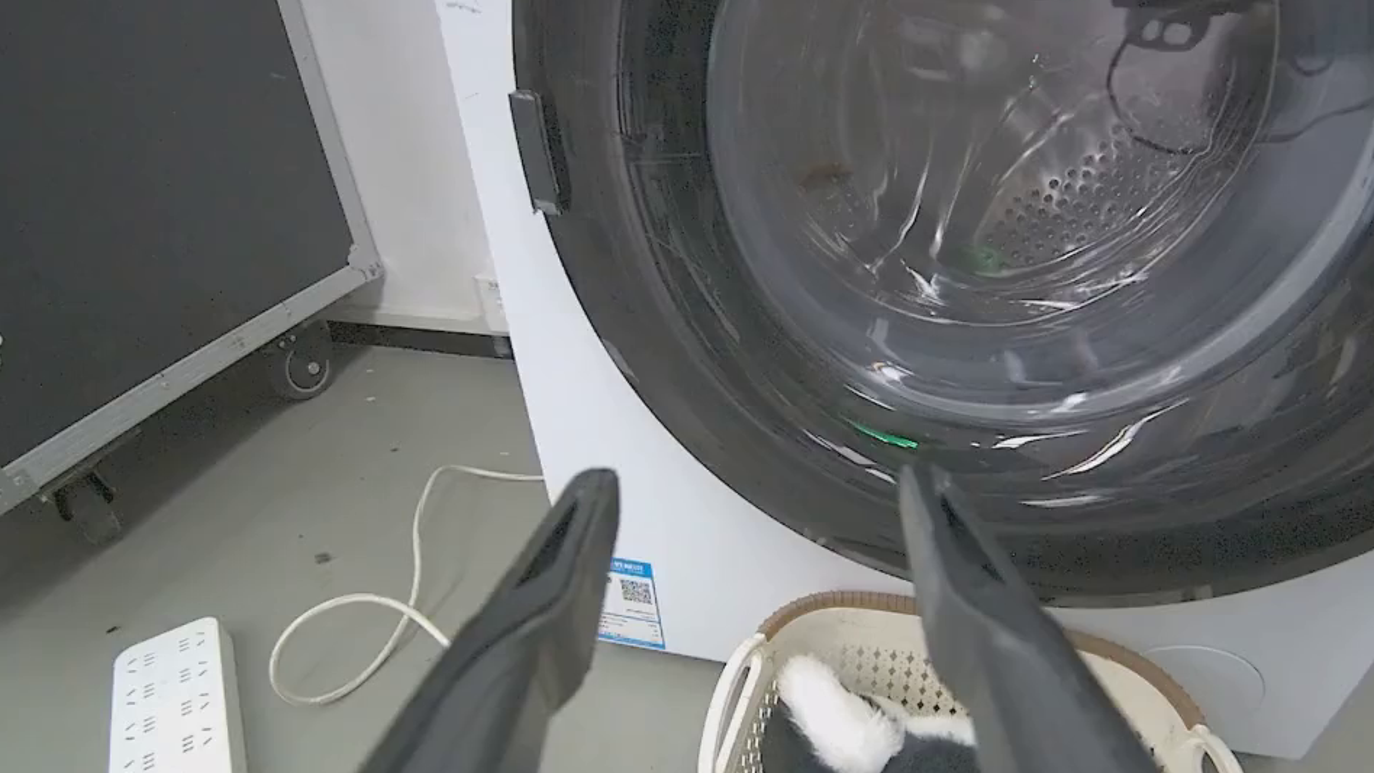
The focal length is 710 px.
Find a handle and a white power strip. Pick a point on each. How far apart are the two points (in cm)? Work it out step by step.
Handle: at (742, 669), depth ≈ 45.5 cm
White power strip: at (176, 737), depth ≈ 58.0 cm
Difference across the image ≈ 49.9 cm
Depth difference = 58.0 − 45.5 = 12.5 cm
Total distance = √(difference across the image² + depth difference²) = √(49.9² + 12.5²) = 51.4 cm
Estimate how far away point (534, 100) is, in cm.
34.1
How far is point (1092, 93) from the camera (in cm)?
34.8
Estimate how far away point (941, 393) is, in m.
0.425
